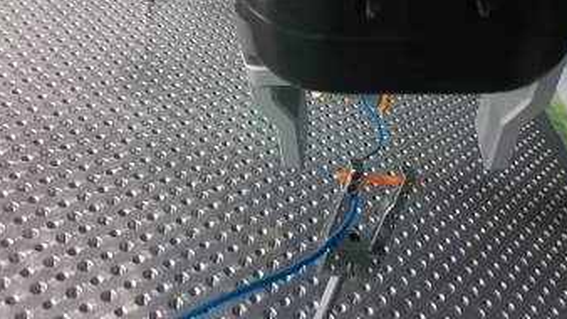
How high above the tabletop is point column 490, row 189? 0.0 inches
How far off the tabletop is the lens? 11.7 inches
